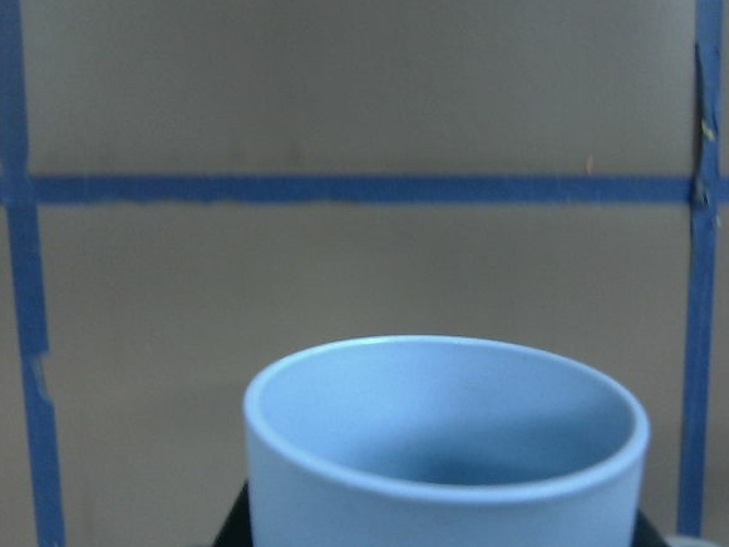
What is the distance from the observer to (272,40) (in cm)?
19.9

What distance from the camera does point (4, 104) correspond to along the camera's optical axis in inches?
7.65

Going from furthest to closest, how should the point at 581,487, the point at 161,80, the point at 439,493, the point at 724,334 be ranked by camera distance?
the point at 724,334
the point at 161,80
the point at 581,487
the point at 439,493

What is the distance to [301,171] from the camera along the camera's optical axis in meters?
0.20

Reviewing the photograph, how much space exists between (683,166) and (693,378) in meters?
0.08

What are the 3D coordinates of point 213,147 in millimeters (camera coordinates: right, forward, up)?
(-51, 200, 43)

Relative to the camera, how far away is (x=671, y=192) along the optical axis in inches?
8.40

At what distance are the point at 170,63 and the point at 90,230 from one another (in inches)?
2.45

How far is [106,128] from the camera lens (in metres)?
0.20

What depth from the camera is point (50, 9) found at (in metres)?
0.19

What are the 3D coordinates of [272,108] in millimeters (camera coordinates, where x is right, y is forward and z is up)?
(-31, 201, 56)

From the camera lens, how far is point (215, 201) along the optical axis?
0.20m

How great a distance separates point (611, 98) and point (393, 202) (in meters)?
0.09

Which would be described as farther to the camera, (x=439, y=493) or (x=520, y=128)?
(x=520, y=128)

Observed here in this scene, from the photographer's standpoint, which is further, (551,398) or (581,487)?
(551,398)

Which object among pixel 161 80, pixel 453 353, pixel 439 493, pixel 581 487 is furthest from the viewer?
pixel 161 80

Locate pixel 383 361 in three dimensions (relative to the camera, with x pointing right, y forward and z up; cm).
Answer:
(0.5, 15.0, -2.3)

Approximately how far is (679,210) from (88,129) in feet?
0.69

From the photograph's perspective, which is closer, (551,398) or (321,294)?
(551,398)

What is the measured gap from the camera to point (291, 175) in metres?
0.20

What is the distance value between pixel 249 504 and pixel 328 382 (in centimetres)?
3.9

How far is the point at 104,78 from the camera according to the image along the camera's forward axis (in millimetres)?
196

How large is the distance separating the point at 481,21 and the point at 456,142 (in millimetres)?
42
